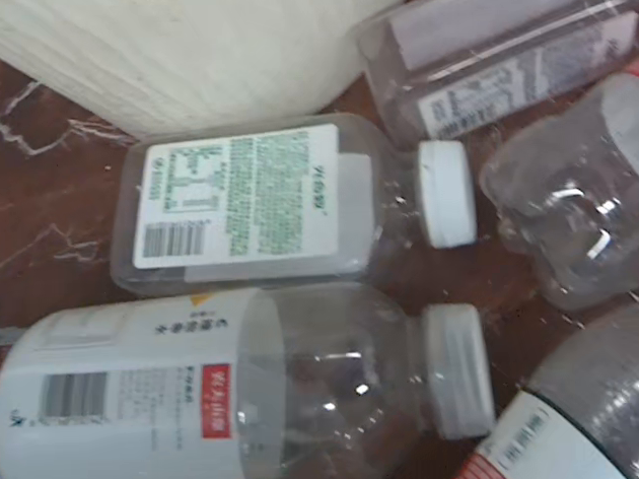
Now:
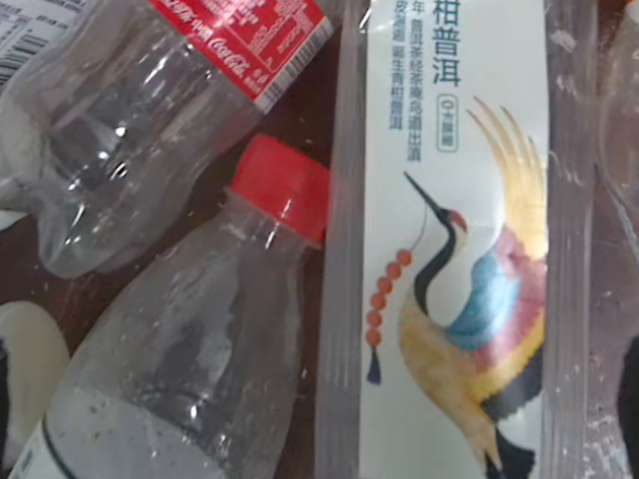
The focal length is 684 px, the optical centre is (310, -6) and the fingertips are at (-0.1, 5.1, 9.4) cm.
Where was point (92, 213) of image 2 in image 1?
[602, 251]
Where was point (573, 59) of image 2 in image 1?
out of view
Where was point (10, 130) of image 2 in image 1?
[540, 166]
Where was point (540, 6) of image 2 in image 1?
out of view
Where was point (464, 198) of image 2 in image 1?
out of view
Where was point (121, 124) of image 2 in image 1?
[638, 189]
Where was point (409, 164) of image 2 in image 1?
out of view
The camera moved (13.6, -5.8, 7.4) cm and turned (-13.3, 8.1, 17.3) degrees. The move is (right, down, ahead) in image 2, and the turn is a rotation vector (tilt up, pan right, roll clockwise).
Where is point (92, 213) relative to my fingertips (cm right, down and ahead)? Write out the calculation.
Same point in image 1: (602, 251)
Lens distortion: small
With the camera's turn undone = (602, 251) rotated by (13.3, -8.1, -17.3) degrees = (519, 1)
Shift in x = 519 − 92 = 427 px
Pixels from centre = 519 − 310 = 209 px
Depth = (focal length × move right − pixels from centre × move ahead) ÷ shift = (684 × 13.6 − 209 × 7.4) ÷ 427 = (9302.4 − 1546.6) ÷ 427 = 7755.8 ÷ 427 = 18.2 cm
Right of the camera ≈ -5.8 cm
Down from the camera ≈ 5.4 cm
Offset = (right, down, depth) − fingertips = (-5.8, 5.4, 18.2) − (-0.1, 5.1, 9.4) = (-5.7, 0.3, 8.8) cm
Between the fingers? no
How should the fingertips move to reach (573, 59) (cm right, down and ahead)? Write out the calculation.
Same point in image 1: out of view, so can't triangulate
Estimated depth ≈ 16.2 cm
Right of the camera = (x − centre x) × depth ÷ focal length = (573 − 310) × 16.2 ÷ 684 = 6.2 cm
Down from the camera = (y − centre y) × depth ÷ focal length = (59 − (-6)) × 16.2 ÷ 684 = 1.5 cm
Offset = (right, down, depth) − fingertips = (6.2, 1.5, 16.2) − (-0.1, 5.1, 9.4) = (6.3, -3.6, 6.8) cm
Between the fingers? no
